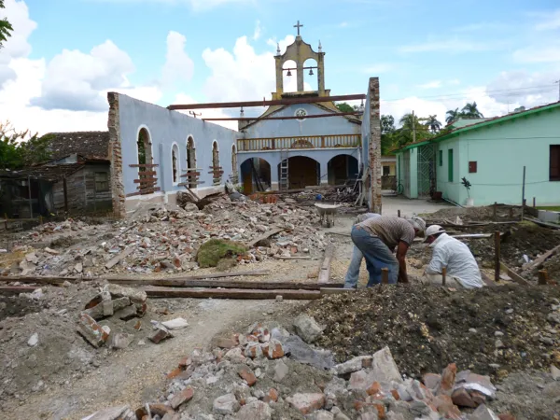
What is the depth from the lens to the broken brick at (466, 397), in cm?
360.7
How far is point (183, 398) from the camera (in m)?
3.711
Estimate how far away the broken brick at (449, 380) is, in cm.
380.3
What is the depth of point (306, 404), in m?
3.515
